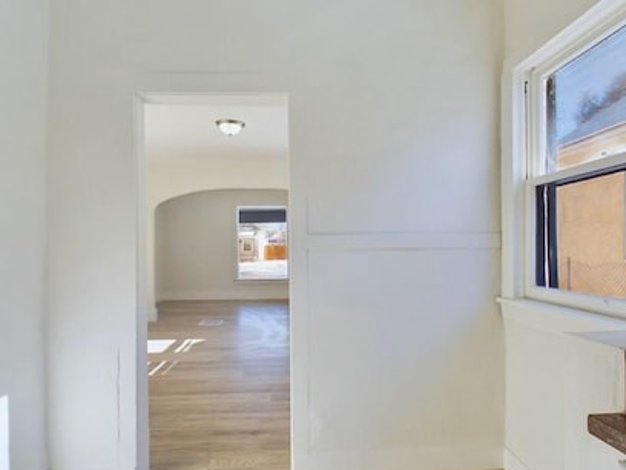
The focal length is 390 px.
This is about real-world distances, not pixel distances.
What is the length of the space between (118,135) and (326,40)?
1.15 m

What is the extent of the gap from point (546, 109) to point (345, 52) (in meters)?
1.04

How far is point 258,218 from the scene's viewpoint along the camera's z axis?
8541 mm

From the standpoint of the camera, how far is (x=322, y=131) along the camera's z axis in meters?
2.04

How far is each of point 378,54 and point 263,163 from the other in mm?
4489

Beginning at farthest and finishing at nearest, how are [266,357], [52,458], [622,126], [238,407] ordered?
[266,357] > [238,407] > [52,458] > [622,126]

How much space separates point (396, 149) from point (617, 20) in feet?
3.22

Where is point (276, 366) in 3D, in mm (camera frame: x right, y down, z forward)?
(-356, 1314, 3902)

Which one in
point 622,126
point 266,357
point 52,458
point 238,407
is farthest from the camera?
point 266,357

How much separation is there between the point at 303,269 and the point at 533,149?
131cm

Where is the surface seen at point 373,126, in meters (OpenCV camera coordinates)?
(0.32, -0.56, 2.05)

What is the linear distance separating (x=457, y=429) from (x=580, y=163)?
4.73 feet

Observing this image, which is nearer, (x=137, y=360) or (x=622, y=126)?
(x=622, y=126)

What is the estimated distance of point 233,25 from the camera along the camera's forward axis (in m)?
2.03

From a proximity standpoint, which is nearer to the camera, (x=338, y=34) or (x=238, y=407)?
(x=338, y=34)

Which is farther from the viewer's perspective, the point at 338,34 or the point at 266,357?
the point at 266,357

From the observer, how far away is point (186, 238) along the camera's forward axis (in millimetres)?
8241

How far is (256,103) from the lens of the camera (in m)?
2.14

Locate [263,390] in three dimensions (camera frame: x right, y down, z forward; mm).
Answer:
(-411, 1297, 3243)

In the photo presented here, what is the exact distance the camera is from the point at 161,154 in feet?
19.4

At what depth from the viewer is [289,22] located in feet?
6.70

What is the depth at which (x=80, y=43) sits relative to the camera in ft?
6.48

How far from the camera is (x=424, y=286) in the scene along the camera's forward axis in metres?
2.06
